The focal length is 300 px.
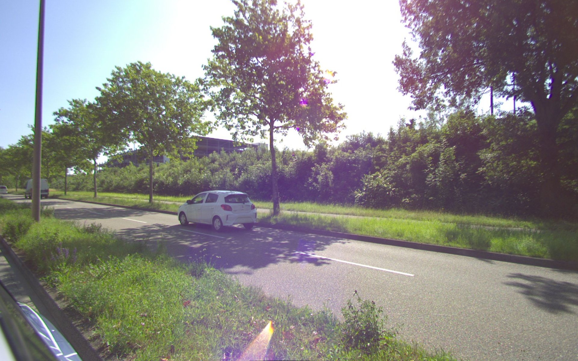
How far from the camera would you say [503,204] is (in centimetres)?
1708

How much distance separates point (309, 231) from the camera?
11.0 metres

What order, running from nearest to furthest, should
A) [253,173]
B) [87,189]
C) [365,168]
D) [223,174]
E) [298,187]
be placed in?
[365,168] < [298,187] < [253,173] < [223,174] < [87,189]

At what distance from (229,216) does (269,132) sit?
8.91 m

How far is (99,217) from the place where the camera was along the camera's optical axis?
52.8 ft

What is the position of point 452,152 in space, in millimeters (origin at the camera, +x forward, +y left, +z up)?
(20712, -11582, 1799)

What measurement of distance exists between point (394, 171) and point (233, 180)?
61.9 feet

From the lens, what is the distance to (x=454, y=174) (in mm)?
20142

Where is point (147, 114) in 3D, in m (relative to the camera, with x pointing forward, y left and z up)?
(24.72, 11.31, 5.22)

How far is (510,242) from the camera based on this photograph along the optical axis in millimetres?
7628

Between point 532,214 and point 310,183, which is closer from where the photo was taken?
point 532,214

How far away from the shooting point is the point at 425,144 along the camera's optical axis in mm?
24268

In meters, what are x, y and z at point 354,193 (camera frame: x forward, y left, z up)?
(24.71, -5.79, -1.13)

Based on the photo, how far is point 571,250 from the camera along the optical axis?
6732 millimetres

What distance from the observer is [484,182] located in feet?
59.2

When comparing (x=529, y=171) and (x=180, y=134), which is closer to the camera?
(x=529, y=171)

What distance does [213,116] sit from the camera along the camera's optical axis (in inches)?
651

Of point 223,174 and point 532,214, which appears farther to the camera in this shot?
point 223,174

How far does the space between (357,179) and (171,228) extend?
1772cm

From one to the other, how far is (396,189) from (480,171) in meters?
5.58

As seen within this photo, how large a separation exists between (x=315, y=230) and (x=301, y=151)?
24.0 meters

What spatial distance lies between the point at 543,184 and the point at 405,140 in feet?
41.2

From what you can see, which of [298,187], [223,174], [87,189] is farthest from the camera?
[87,189]
